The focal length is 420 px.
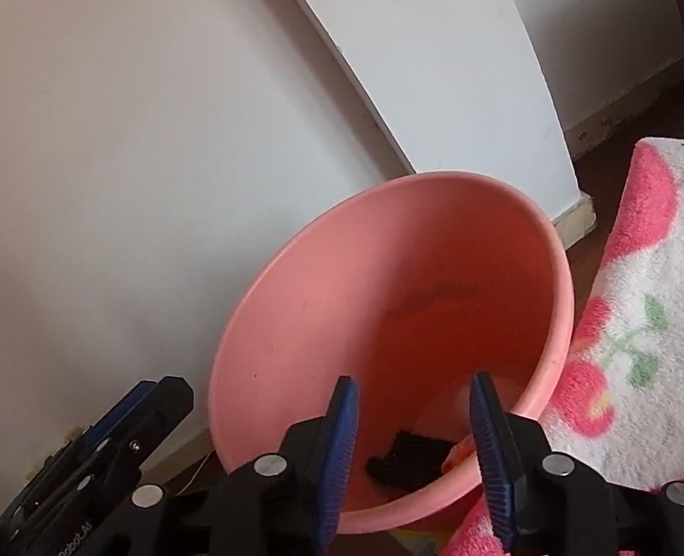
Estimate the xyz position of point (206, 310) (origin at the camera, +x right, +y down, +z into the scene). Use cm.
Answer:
(-28.0, 6.5, 83.5)

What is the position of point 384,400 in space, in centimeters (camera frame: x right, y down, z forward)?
(3.7, 11.2, 37.1)

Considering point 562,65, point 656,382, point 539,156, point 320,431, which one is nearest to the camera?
point 320,431

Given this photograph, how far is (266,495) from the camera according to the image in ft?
0.240

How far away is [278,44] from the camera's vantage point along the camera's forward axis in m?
0.584

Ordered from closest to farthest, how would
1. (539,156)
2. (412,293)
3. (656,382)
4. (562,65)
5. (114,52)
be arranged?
(656,382), (412,293), (114,52), (539,156), (562,65)

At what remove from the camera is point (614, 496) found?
2.41 inches

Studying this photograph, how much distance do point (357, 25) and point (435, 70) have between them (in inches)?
5.32

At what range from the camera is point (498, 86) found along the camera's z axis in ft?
1.895

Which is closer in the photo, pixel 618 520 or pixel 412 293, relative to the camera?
pixel 618 520

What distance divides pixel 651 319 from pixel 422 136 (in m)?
0.516

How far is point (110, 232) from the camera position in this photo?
695 mm

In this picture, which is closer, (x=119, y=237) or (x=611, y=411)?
(x=611, y=411)

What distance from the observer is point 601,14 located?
28.90 inches

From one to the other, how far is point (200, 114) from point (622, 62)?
102.5cm

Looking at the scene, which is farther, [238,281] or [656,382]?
[238,281]

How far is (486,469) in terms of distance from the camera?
0.085 metres

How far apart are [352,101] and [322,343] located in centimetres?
47.3

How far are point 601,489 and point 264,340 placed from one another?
266 millimetres

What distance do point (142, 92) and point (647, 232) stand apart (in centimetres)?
68.8

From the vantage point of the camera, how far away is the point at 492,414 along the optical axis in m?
0.092

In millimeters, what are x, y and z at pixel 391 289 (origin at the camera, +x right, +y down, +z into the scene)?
(42, 10, 351)

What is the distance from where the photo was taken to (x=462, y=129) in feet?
2.007
